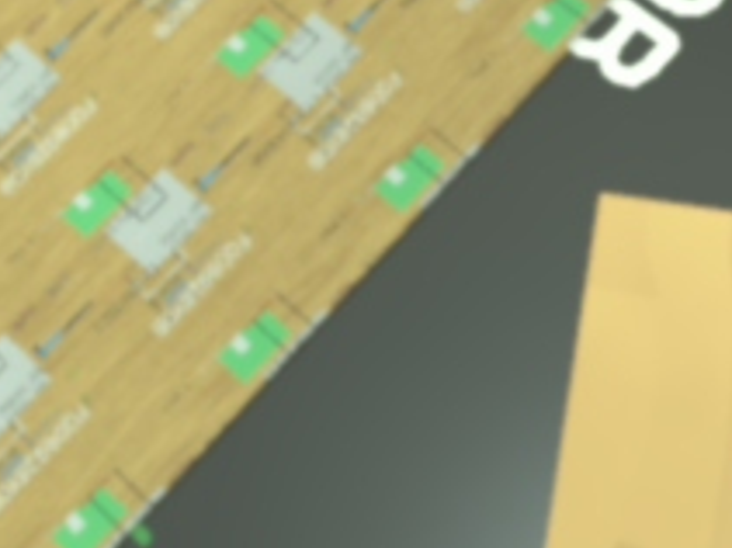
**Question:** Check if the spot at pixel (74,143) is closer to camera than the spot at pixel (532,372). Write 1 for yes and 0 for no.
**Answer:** 0

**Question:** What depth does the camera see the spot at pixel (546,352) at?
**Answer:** About 24.9 centimetres.

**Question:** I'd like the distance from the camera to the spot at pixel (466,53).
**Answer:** About 117.0 centimetres.

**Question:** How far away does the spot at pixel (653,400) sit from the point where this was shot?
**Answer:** About 24.3 centimetres.

